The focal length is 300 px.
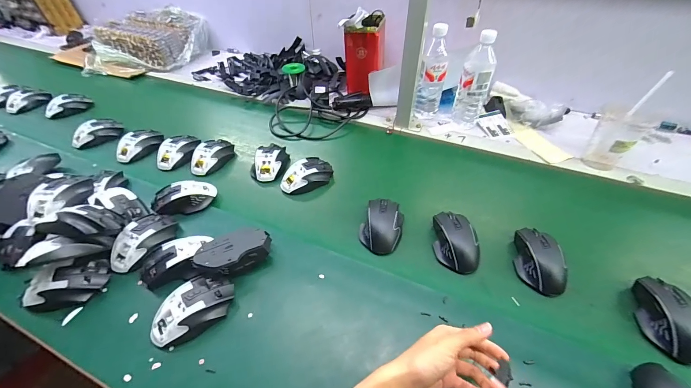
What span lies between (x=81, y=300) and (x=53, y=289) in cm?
4.1

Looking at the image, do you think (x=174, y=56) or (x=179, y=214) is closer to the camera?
(x=179, y=214)

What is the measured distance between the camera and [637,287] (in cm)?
45.0

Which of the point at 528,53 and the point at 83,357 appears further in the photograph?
the point at 528,53

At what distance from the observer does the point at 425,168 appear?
0.875 m

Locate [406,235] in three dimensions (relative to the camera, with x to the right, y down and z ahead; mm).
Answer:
(113, 77, 551)

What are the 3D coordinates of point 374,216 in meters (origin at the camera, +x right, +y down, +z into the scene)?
(0.051, 0.040, 0.531)

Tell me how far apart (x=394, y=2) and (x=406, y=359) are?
0.819 metres

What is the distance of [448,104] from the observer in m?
0.832

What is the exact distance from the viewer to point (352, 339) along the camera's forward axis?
41.9 centimetres

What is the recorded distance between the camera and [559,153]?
676 mm

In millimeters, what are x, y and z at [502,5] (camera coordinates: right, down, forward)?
(503, -606, 959)

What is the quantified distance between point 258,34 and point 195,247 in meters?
0.871

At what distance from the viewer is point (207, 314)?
427 millimetres

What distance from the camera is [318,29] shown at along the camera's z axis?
0.963 meters

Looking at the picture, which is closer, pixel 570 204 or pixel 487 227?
pixel 570 204

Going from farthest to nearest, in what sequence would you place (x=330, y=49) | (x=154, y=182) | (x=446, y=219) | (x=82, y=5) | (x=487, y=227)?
(x=82, y=5)
(x=330, y=49)
(x=487, y=227)
(x=154, y=182)
(x=446, y=219)

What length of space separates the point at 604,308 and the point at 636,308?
0.139 feet

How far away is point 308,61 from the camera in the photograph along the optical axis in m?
0.958

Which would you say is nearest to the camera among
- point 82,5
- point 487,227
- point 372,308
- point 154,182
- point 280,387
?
point 280,387

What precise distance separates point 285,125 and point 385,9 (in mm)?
413

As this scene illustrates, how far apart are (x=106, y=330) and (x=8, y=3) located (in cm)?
172.6

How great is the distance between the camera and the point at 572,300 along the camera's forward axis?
17.83 inches
